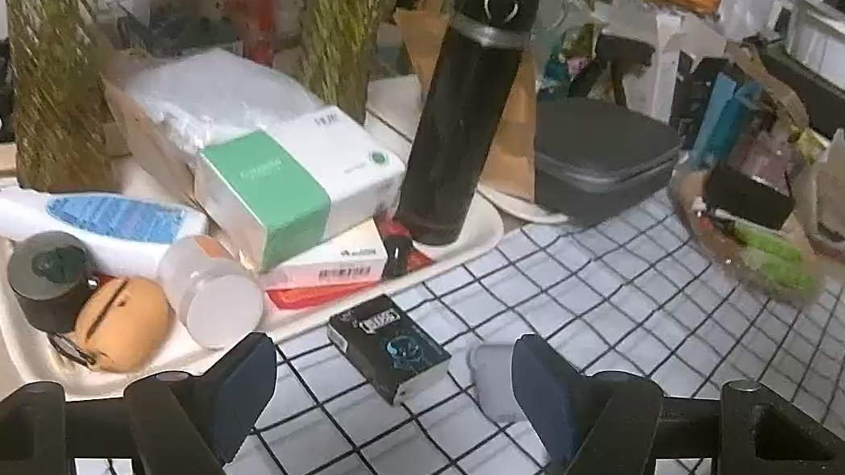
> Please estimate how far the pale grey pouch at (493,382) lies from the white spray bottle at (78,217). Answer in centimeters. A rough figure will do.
31 cm
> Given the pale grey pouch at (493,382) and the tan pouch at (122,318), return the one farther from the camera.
the pale grey pouch
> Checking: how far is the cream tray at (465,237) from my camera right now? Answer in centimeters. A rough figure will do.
55 cm
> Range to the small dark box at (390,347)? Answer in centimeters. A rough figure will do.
39 cm
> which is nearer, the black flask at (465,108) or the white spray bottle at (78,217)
the white spray bottle
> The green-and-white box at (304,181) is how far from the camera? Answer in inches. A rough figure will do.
16 in
